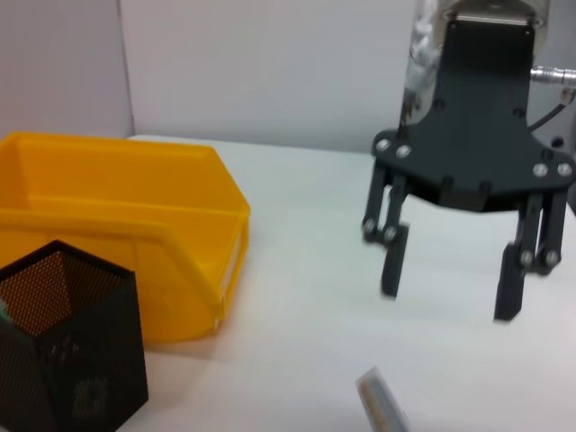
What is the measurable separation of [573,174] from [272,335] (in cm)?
26.8

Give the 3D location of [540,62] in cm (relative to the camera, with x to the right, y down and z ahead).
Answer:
(86.9, -52.5, 186.2)

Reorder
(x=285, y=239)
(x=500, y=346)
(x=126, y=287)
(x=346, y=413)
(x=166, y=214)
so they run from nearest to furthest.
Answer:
1. (x=126, y=287)
2. (x=346, y=413)
3. (x=500, y=346)
4. (x=166, y=214)
5. (x=285, y=239)

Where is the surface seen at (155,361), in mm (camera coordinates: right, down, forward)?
(-97, 109, 421)

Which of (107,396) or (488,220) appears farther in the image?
(488,220)

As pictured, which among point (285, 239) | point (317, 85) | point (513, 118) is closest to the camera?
point (513, 118)

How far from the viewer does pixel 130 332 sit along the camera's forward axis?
34.6cm

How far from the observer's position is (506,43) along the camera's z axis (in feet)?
0.943

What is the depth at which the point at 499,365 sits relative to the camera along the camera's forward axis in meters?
0.433

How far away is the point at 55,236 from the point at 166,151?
0.441 feet

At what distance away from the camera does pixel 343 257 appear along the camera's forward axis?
1.815 feet

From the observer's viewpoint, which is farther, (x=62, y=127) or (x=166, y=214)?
(x=62, y=127)

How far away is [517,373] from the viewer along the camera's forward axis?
1.396 ft

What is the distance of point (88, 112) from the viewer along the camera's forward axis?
703mm

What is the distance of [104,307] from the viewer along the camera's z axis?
1.040ft

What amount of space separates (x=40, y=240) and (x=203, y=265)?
0.561ft

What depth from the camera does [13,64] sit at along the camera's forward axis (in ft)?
1.774

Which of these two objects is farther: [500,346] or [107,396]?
[500,346]

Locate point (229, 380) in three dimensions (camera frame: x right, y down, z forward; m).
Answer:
(-0.039, 0.120, 0.408)

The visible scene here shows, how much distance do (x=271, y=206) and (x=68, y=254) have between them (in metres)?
0.310

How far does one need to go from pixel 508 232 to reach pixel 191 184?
35.2cm

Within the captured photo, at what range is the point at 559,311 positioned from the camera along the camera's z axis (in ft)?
1.615

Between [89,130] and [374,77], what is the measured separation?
0.395 m
